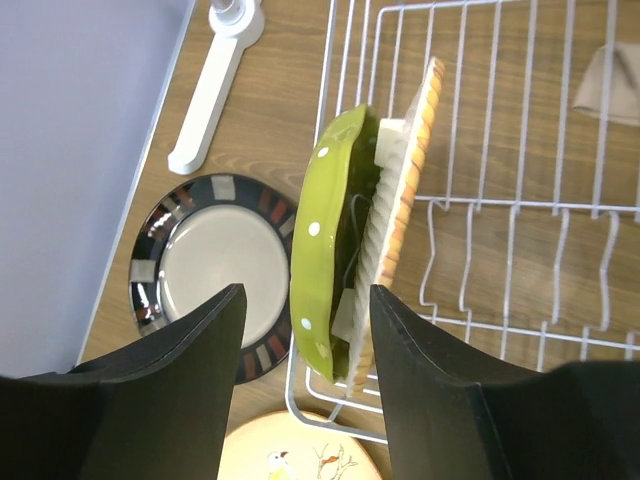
> Please report the distance between the lens and pixel (376, 29).
(A) 40.6 centimeters
(B) 79.3 centimeters
(C) 155.0 centimeters
(A)
> What's the camera-distance offset of the bird plate located at (301, 462) beyond the orange woven plate located at (390, 225)?
(A) 76.1 centimeters
(B) 10.8 centimeters
(C) 39.7 centimeters
(D) 20.7 centimeters
(D)
> distance from pixel (150, 75) to the orange woven plate located at (390, 225)?
(A) 25.5 centimeters
(B) 7.8 centimeters
(C) 46.2 centimeters
(D) 14.1 centimeters
(C)
> From the camera, how far is pixel (103, 74)?
(A) 63.8 centimeters
(B) 44.7 centimeters
(B)
> farther from camera: pixel (341, 453) than pixel (90, 238)?
(A) Yes
(B) No
(B)
> What's the depth of pixel (64, 242) in this frame?
(A) 28.5 centimeters
(B) 46.5 centimeters
(B)
> Camera-to-pixel (359, 76) range?
(A) 27.3 centimeters
(B) 18.3 centimeters
(C) 60.7 centimeters
(D) 40.7 centimeters
(D)
> How distant is pixel (90, 238) from the bird plate located at (301, 462)?
(A) 37.1 centimeters
(B) 5.9 centimeters
(C) 10.9 centimeters
(D) 20.1 centimeters
(A)
